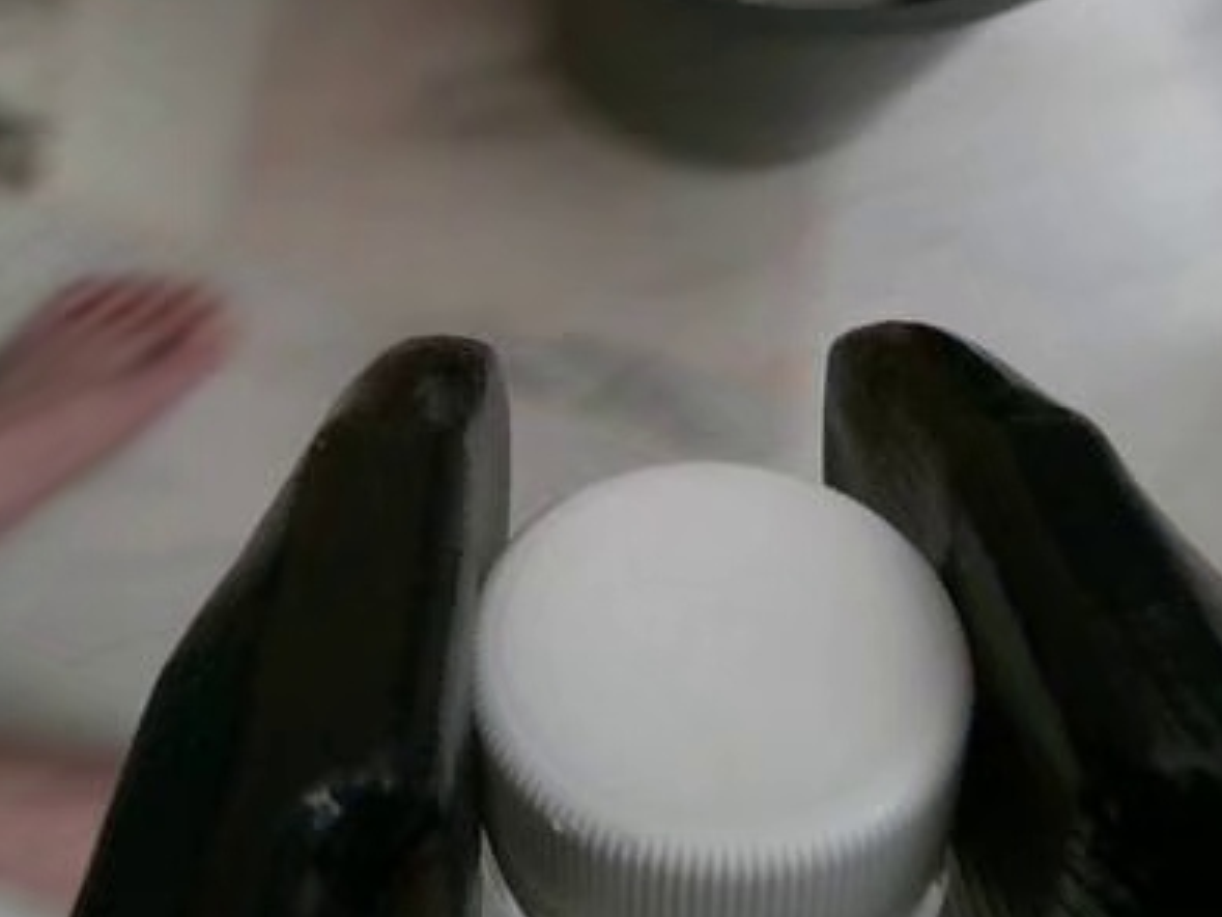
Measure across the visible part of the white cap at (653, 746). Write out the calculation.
Actual size ≈ 2.5 cm
Endpoints: (483, 746), (965, 746)
Size in the image = 965 − 483 = 482 px
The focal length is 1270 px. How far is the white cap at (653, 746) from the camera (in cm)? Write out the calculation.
Distance from the camera = focal length × actual size ÷ size in the image = 1270 × 2.5 ÷ 482 = 6.6 cm
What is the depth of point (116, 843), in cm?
5.7
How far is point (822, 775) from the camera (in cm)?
6.3
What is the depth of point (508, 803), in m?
0.065
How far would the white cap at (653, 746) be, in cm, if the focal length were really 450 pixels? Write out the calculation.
Distance from the camera = focal length × actual size ÷ size in the image = 450 × 2.5 ÷ 482 = 2.3 cm
